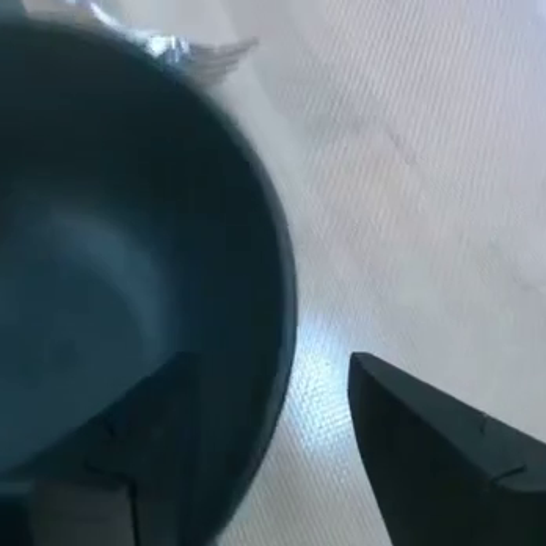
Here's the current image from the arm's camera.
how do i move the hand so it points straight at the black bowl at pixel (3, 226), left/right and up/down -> Left: 7.7 cm; up: 1.9 cm.
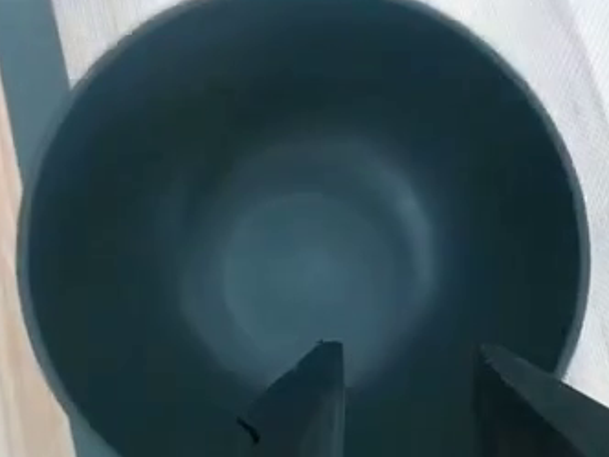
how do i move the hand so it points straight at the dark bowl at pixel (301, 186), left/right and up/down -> Left: 2.9 cm; up: 0.8 cm.
